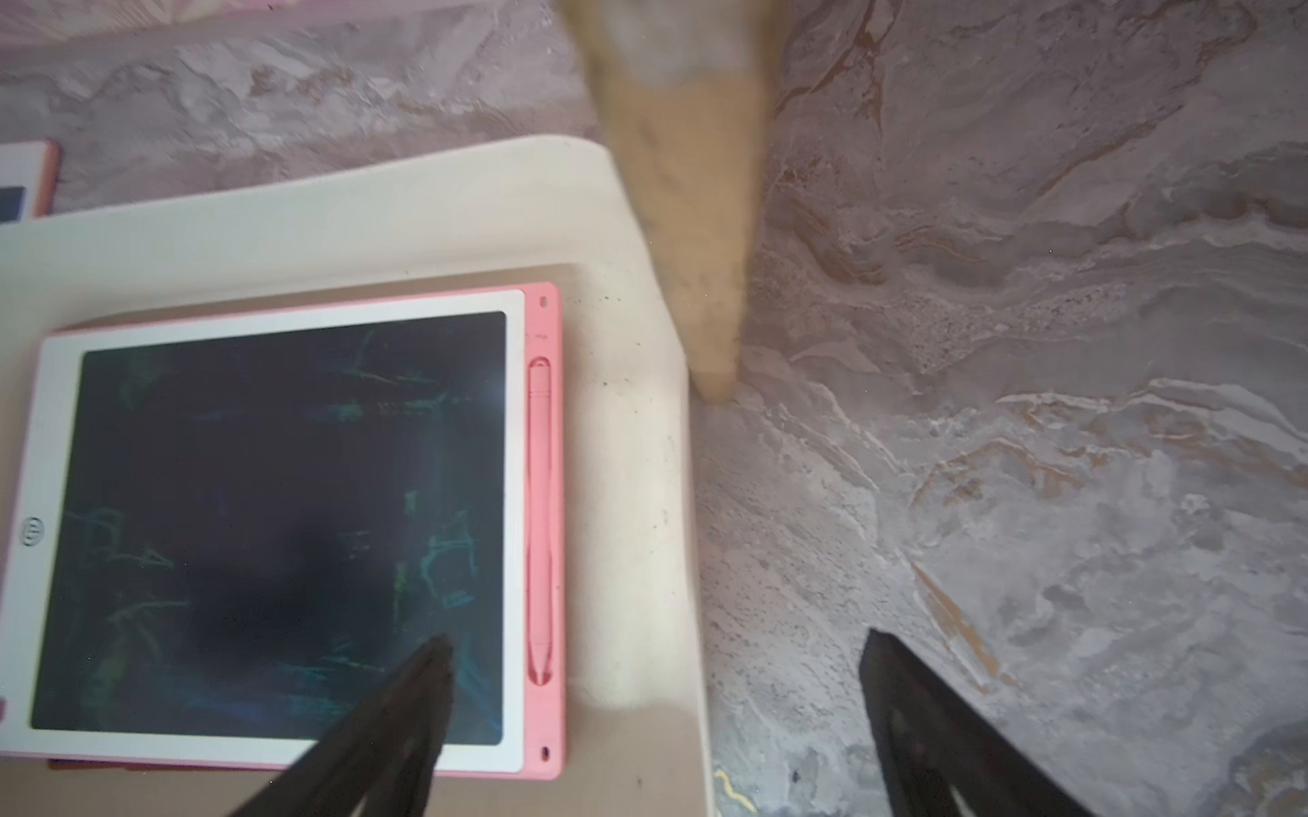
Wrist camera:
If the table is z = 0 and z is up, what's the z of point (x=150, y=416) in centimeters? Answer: Point (x=150, y=416) is 2 cm above the table.
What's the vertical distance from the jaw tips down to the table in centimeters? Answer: To bring its tips level with the table, the hand must descend 11 cm.
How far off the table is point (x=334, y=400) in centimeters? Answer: Point (x=334, y=400) is 2 cm above the table.
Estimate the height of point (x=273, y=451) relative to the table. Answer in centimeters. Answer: Point (x=273, y=451) is 2 cm above the table.
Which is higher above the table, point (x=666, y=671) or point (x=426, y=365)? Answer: The one that's higher is point (x=426, y=365).
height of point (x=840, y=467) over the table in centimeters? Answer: Point (x=840, y=467) is 0 cm above the table.
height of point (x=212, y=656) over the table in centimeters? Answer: Measured up from the table, point (x=212, y=656) is at 2 cm.
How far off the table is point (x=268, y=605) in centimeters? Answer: Point (x=268, y=605) is 2 cm above the table.
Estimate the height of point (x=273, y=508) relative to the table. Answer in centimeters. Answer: Point (x=273, y=508) is 2 cm above the table.
